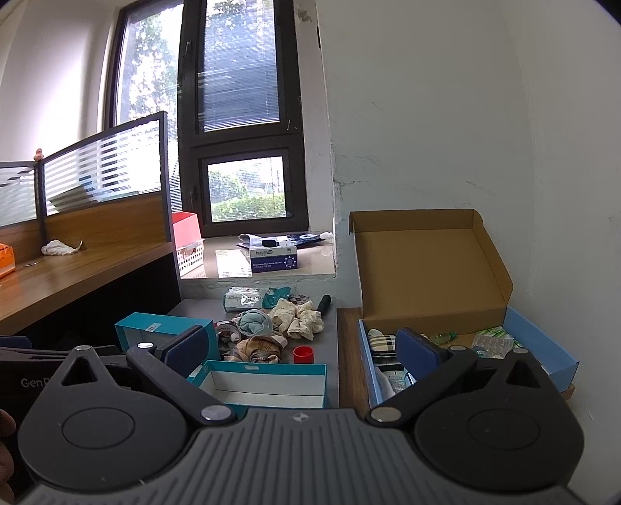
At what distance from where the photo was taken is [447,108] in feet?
1.925

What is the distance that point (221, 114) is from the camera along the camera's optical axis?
1.476 metres

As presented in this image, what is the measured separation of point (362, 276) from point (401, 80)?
48.9cm

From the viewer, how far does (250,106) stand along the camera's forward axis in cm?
145.3

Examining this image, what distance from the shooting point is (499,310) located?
0.491m

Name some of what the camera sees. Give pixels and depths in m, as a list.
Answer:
- open blue cardboard box (427, 272): 0.574 m
- bandage packet (243, 298): 0.625 m
- plaid case (382, 344): 0.439 m
- glove box (274, 259): 0.766 m
- red cap (304, 354): 0.403 m

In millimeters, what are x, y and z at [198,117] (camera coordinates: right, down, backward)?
(-625, -845, -1483)

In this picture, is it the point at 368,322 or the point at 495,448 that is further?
the point at 368,322

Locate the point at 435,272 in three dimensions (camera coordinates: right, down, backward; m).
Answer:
(0.279, 0.024, -0.570)

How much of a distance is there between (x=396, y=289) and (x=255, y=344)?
11.95 inches

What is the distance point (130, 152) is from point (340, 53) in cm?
60.3

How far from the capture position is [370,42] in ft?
1.850

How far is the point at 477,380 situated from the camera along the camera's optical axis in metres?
0.074

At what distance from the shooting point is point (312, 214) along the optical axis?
1521 mm

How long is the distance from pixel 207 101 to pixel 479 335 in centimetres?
172.2

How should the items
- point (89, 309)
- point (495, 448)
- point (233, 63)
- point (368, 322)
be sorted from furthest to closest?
1. point (233, 63)
2. point (89, 309)
3. point (368, 322)
4. point (495, 448)

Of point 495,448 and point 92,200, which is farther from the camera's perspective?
point 92,200

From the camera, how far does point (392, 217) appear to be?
65.4 cm
